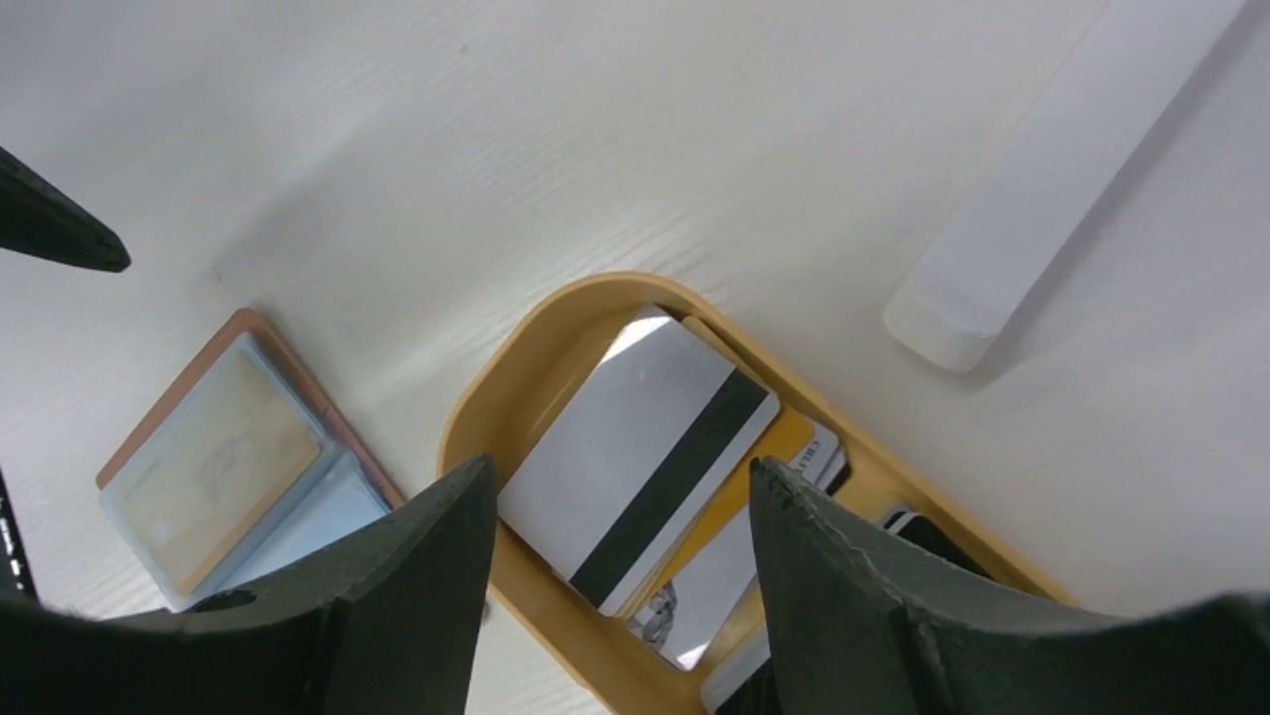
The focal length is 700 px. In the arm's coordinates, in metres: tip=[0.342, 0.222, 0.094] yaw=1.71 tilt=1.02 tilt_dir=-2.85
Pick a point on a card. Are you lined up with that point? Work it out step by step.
Card: at (657, 428)
Where the gripper would land if lowered vertically: (676, 468)
Gap right in the image ≈ -0.005 m
Gap up in the image ≈ 0.013 m
Image right, in the arm's axes = (cos(yaw), sin(yaw)) = (cos(1.71), sin(1.71)) = (-0.139, 0.990)
Image up, in the arm's axes = (-sin(yaw), cos(yaw)) = (-0.990, -0.139)
Move = gap right × image right + gap up × image up = -0.005 × (-0.139, 0.990) + 0.013 × (-0.990, -0.139) = (-0.012, -0.007) m
Target = tip + move = (0.342, 0.222) + (-0.012, -0.007) = (0.330, 0.215) m
Distance to move = √((-0.012)² + (-0.007)²) = 0.014 m
Lined up (within 0.02 m)? 0.014 < 0.02, so yes
